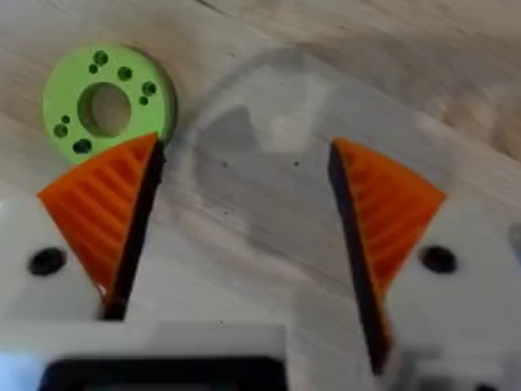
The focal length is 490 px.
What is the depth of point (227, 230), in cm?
34.8
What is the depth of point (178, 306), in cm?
35.9
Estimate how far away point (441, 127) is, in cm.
32.4
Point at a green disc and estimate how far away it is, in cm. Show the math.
Position in the image: (106, 64)
Edges: (43, 114), (171, 83)
Size in pixels = sqrt((171 - 43)^2 + (114 - 83)^2) = 132 px
True size: about 9.0 cm
Depth = focal length * true size / size in pixels = 490 * 9.0 / 132 = 33.4 cm
